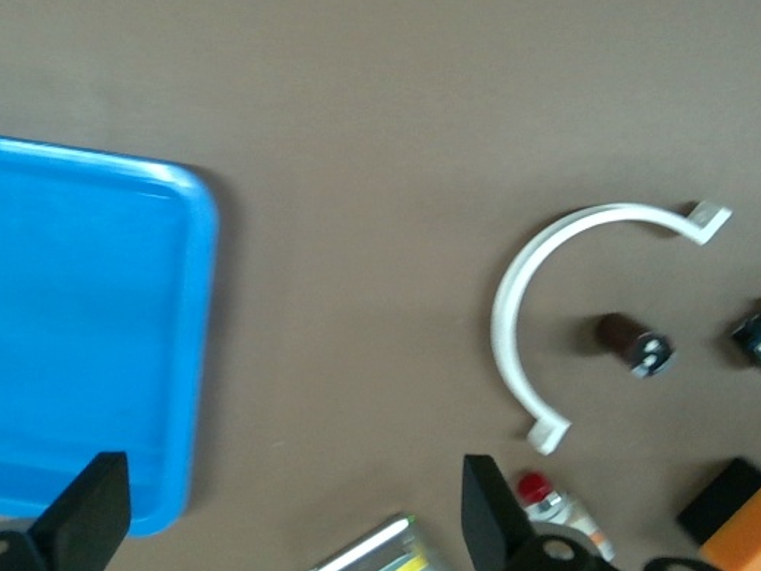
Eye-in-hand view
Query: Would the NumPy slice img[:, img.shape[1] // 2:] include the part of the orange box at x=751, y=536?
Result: yes
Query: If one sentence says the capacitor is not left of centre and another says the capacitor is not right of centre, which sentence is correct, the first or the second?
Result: the first
